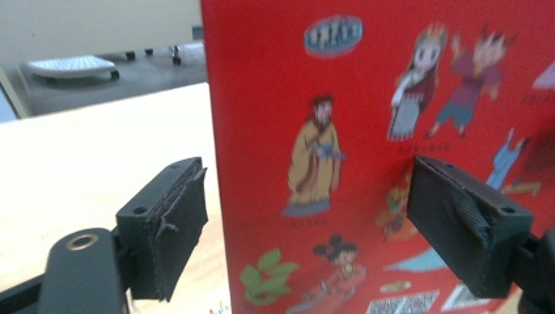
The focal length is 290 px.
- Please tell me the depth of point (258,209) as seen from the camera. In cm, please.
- 11.5 cm
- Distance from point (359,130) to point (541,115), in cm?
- 7.9 cm
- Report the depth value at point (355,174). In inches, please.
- 4.5 in
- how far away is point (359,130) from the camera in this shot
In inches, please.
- 4.1 in
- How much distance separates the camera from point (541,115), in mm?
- 115 mm
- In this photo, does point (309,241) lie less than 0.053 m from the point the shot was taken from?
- nope
